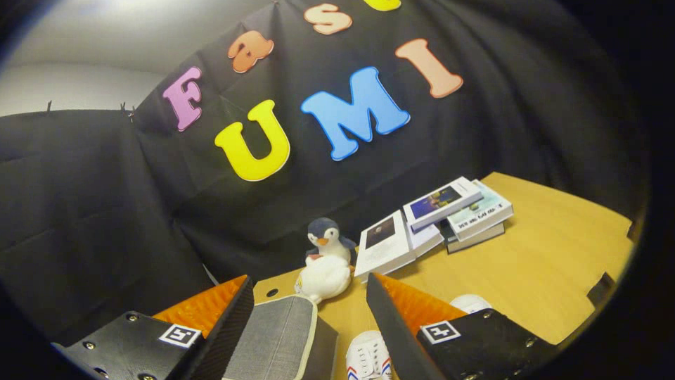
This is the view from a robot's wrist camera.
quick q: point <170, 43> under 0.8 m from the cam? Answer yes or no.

No.

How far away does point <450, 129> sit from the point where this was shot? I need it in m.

0.798 m.

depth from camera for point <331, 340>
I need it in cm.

38.5 cm.

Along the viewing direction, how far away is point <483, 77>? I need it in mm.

681 mm.

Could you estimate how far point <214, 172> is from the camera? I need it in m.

0.944 m.

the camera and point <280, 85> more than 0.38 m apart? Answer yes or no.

Yes.

